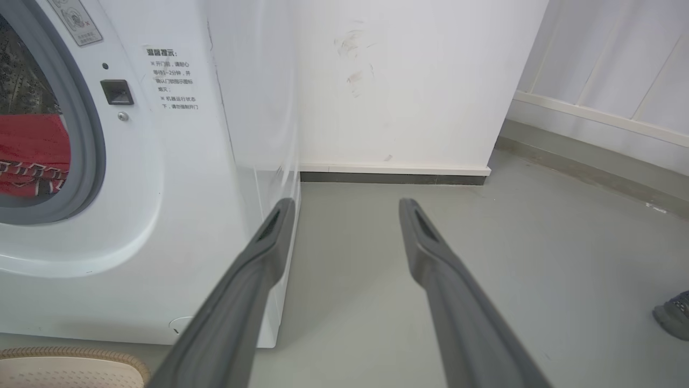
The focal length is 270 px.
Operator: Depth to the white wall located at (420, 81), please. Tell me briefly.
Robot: About 80.2cm from the camera.
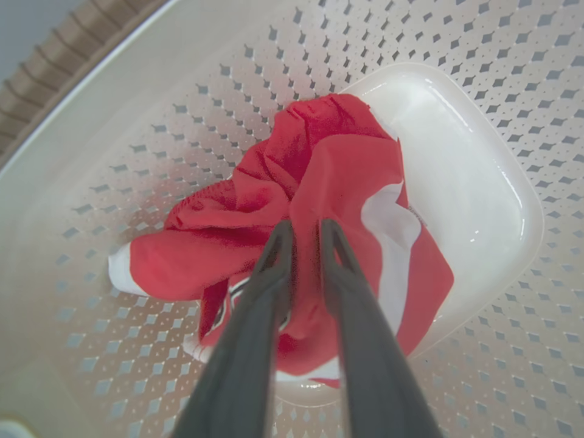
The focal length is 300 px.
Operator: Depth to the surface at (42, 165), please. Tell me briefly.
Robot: About 10.7cm from the camera.
